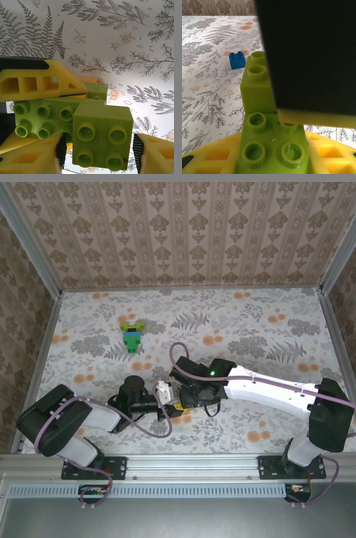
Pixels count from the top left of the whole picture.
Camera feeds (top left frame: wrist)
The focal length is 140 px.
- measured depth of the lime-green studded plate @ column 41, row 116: 9.8 centimeters
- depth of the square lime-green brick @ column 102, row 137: 7.7 centimeters
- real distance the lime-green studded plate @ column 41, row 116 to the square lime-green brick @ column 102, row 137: 4.5 centimeters
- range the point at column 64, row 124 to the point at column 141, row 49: 13.6 centimeters
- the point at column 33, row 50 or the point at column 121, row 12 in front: The point at column 121, row 12
